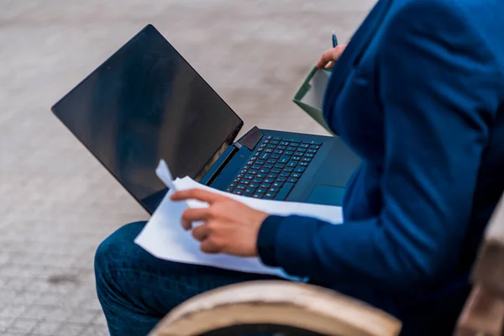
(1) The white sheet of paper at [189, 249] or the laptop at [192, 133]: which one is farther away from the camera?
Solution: laptop
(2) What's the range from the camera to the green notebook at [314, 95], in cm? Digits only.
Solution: 140.1
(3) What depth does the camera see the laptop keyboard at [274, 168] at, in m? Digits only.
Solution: 1.508
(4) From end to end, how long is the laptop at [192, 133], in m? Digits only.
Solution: 0.461
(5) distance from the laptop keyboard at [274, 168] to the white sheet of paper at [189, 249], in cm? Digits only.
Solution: 28.1
